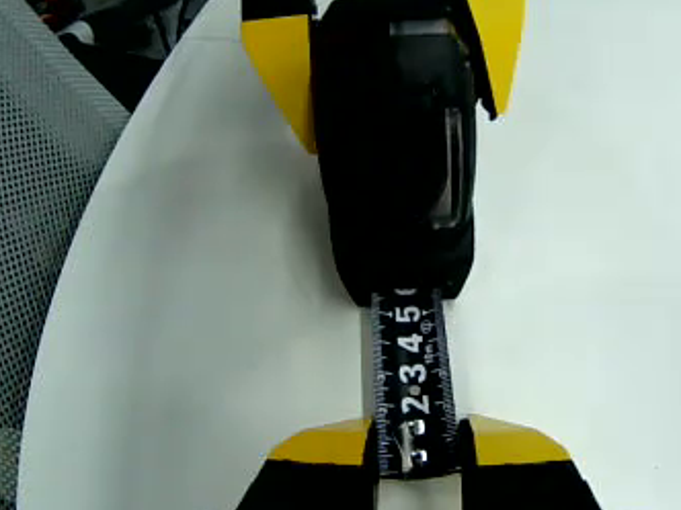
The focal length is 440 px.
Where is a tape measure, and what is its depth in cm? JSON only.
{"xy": [411, 349], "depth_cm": 13.0}
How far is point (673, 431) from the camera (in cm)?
11.4
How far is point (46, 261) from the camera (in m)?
0.17
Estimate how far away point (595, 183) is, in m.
0.18
